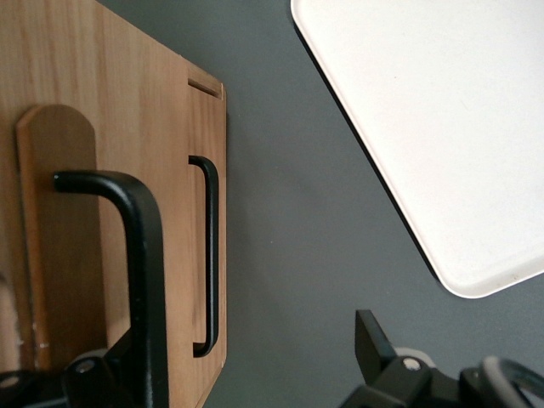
viewer distance to the spot at pixel (118, 237) (mm): 158
the spot at pixel (365, 255) depth value (mm): 372
the spot at pixel (412, 247) depth from viewpoint (mm): 362
range to the spot at pixel (492, 29) (mm): 315
camera-to-spot at pixel (394, 270) distance (mm): 369
range to the spot at pixel (227, 14) (mm): 357
depth reading for the spot at pixel (286, 71) (mm): 356
